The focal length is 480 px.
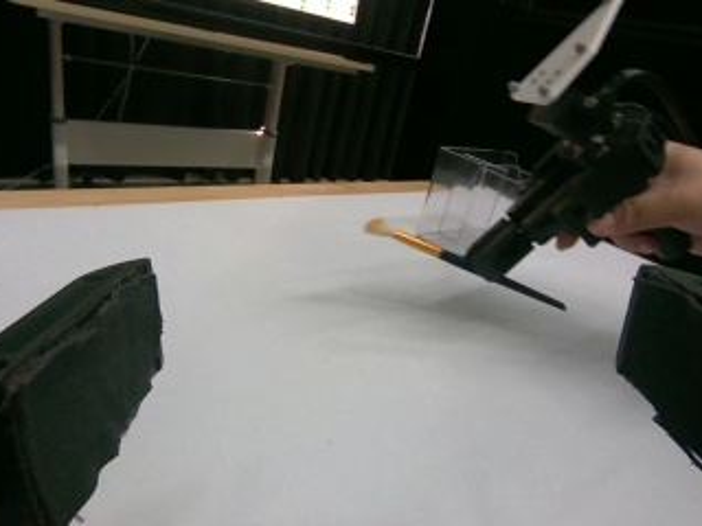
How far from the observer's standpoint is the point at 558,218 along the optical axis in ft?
0.984

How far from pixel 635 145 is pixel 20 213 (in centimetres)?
44.9

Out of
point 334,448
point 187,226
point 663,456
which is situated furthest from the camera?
point 187,226

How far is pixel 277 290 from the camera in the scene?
1.189 feet

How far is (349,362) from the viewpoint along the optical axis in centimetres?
30.0

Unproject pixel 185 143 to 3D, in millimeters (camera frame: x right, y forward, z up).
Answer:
(-624, 1783, 450)

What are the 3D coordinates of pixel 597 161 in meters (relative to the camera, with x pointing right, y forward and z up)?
(0.149, 0.288, 0.062)

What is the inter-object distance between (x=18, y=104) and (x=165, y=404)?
206.9cm

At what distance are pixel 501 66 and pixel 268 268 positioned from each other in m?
0.939

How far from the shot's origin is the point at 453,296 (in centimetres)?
41.8

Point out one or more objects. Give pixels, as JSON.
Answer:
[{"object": "clear organiser", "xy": [466, 191]}, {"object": "brush", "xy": [417, 244]}]

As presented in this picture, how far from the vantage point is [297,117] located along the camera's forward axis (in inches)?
92.78

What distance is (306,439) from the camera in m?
0.235

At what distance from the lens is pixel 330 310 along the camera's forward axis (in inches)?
13.90

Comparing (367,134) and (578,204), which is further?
(367,134)

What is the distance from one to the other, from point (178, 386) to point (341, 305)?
0.143 metres

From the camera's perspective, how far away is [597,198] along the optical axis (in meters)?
0.292
